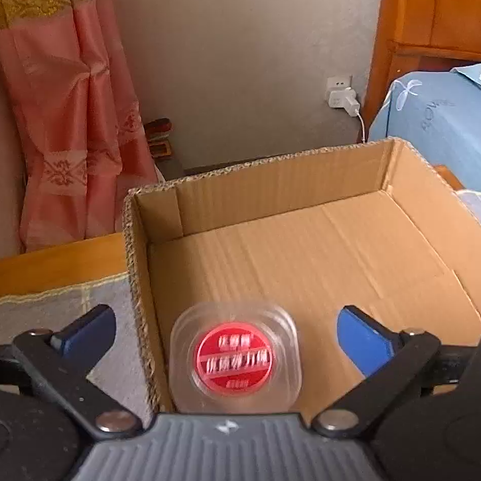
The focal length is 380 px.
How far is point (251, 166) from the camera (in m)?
0.301
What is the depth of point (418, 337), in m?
0.090
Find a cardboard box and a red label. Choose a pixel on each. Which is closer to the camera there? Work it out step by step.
Cardboard box: at (314, 233), depth ~ 33.1 cm
Red label: at (235, 357), depth ~ 20.3 cm
Depths: 20.3 < 33.1
Answer: red label
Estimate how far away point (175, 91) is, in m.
0.997
